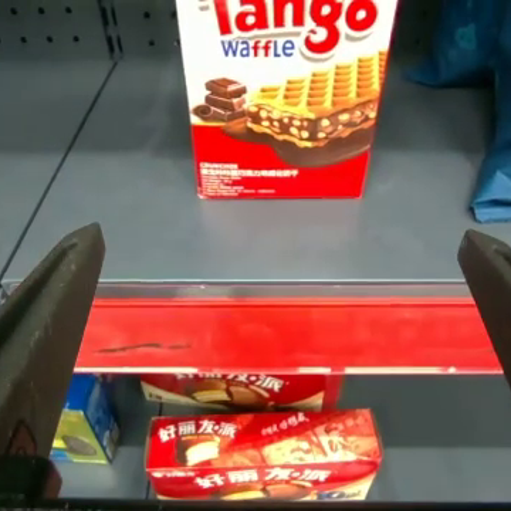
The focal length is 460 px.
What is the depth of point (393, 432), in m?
0.61
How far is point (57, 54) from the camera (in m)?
0.44
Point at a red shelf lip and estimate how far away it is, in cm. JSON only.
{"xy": [261, 334], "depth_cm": 23.1}
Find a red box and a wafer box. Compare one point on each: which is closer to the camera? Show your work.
Red box: at (287, 454), depth ≈ 48.0 cm
Wafer box: at (284, 57), depth ≈ 23.6 cm
Depths: 23.6 < 48.0
Closer to the camera: wafer box
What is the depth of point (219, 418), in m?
0.51
